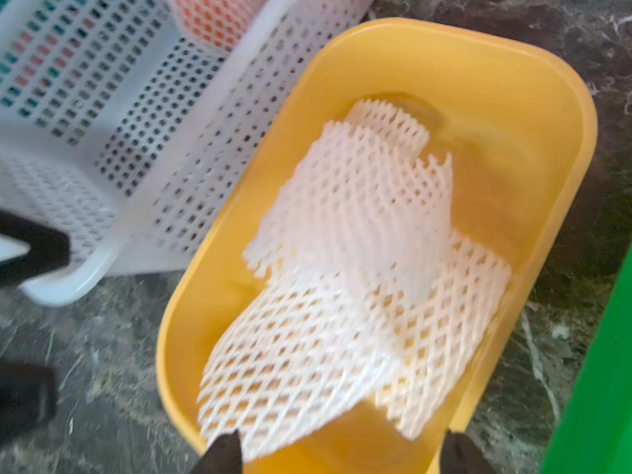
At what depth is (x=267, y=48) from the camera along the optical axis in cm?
20.9

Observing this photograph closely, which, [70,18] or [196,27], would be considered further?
[70,18]

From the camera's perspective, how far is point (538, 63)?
182 mm

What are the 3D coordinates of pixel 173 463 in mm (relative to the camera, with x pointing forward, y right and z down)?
(273, -96, 144)

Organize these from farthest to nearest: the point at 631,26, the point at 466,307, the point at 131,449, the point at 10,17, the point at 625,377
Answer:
the point at 10,17, the point at 131,449, the point at 631,26, the point at 466,307, the point at 625,377

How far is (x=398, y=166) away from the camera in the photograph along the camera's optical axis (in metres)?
0.210

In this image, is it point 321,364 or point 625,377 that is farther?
point 321,364

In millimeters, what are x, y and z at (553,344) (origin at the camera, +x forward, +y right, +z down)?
(204, 129, 54)

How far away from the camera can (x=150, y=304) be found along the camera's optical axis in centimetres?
32.0

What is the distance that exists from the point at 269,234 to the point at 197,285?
0.057m

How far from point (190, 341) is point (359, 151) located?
13.7 cm

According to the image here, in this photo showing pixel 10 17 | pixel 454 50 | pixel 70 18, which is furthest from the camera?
pixel 70 18

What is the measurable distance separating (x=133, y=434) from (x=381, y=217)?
240mm

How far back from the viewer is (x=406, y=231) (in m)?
0.190

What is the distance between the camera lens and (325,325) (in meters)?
0.190

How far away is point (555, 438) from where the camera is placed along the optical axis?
0.381 feet

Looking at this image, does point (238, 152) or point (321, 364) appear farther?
point (238, 152)

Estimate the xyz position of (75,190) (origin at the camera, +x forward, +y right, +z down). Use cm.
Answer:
(34.7, -20.8, -3.8)

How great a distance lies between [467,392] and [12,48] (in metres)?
0.399

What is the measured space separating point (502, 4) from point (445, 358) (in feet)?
0.793

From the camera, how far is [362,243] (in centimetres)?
19.0

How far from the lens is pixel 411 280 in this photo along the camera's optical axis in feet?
0.602

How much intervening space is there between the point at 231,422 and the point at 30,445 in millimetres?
244
